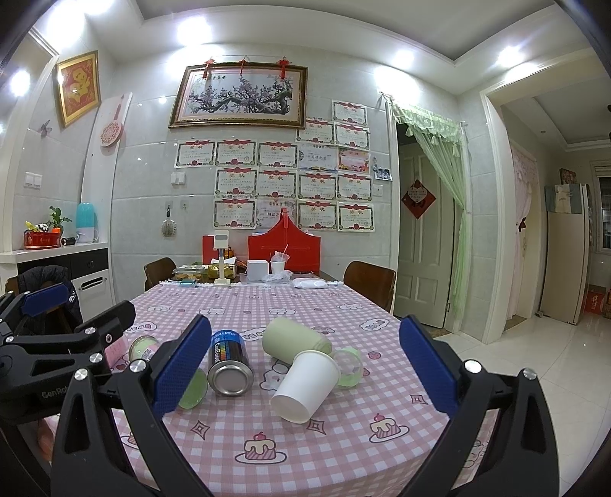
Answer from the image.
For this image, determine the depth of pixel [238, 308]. 0.68 m or so.
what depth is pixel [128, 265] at Approximately 1.32 m.
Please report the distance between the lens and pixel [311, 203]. It's about 1.54 m away.
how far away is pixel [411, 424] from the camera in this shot The depth is 0.22 m.
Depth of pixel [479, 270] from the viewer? Somewhere near 1.75 m.
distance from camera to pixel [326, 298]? The depth is 0.82 m.
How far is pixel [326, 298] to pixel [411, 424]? Roughly 0.61 m in a straight line.
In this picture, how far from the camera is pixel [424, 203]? The depth is 2.22 m.
